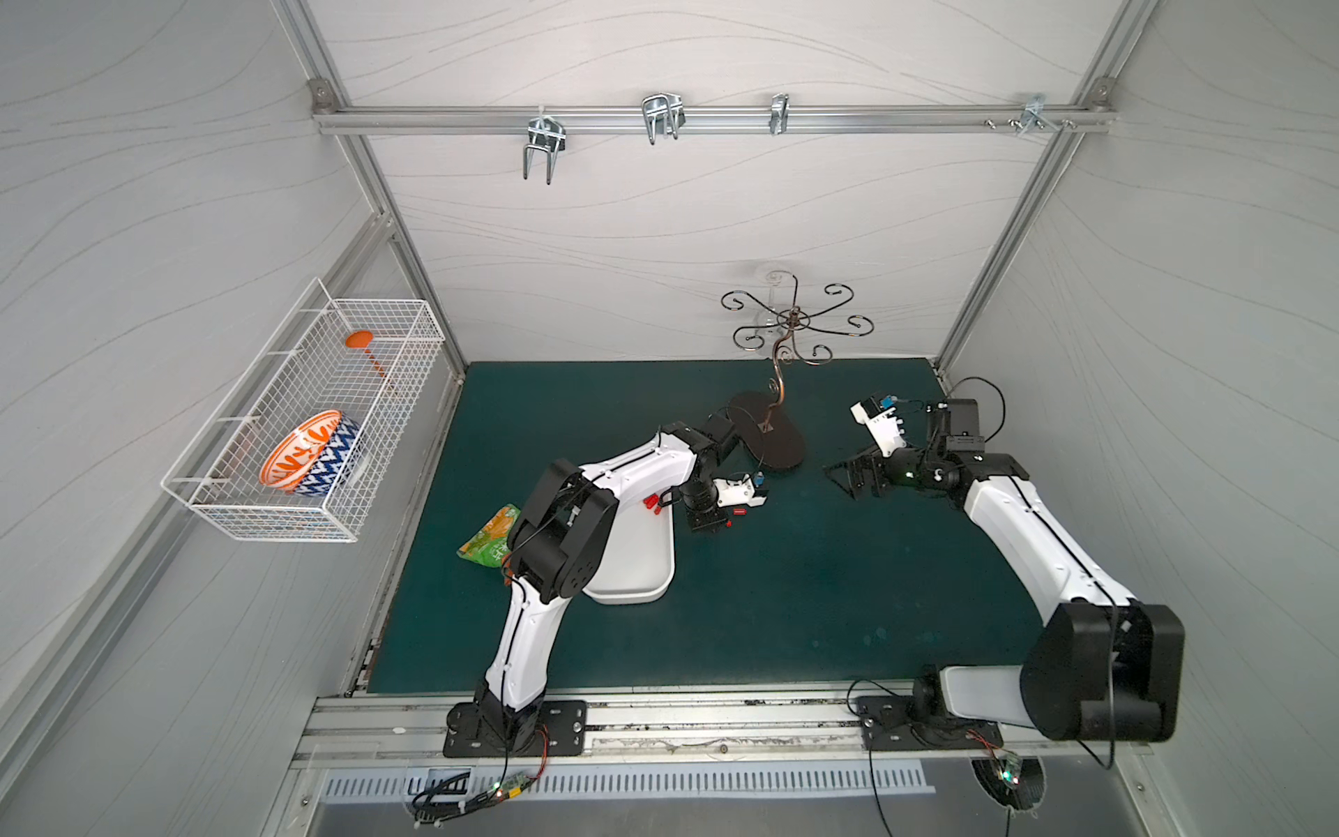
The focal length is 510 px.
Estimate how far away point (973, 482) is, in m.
0.59
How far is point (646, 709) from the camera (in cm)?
77.5
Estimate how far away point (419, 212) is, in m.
0.96
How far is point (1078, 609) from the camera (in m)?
0.43
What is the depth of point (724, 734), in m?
0.75
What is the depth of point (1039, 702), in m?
0.46
